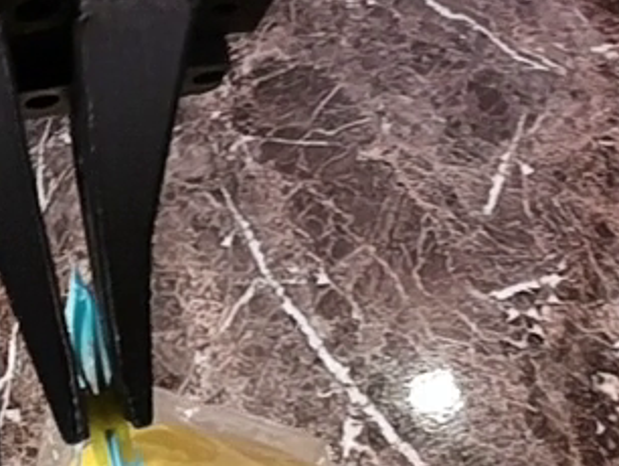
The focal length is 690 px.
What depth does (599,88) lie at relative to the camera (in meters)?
0.429

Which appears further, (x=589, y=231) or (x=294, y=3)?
(x=294, y=3)

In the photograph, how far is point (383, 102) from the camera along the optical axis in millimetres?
471

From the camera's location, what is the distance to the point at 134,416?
0.119 meters

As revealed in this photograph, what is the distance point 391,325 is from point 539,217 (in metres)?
0.106

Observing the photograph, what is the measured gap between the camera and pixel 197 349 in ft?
1.262

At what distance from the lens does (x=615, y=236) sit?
0.361 meters

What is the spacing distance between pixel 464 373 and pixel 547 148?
0.514ft

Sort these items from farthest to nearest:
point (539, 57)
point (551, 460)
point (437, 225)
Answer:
1. point (539, 57)
2. point (437, 225)
3. point (551, 460)

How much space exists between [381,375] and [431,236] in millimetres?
90

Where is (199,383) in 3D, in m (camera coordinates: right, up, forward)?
(-0.060, -0.083, 0.371)

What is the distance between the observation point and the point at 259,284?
1.320ft

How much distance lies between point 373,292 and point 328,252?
0.132ft

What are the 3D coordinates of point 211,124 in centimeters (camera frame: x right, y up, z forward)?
(-7.1, 8.0, 50.5)

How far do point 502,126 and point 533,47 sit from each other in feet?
0.270

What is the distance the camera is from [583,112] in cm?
42.0

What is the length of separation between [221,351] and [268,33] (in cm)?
29.2

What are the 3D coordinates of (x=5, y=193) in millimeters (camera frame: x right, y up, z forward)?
(-47, 7, 101)

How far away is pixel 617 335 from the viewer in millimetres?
326

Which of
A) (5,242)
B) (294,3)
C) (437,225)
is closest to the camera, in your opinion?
(5,242)

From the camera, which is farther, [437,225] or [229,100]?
[229,100]

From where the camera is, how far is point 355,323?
37.1 cm

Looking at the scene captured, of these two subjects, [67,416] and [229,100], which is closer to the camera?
[67,416]
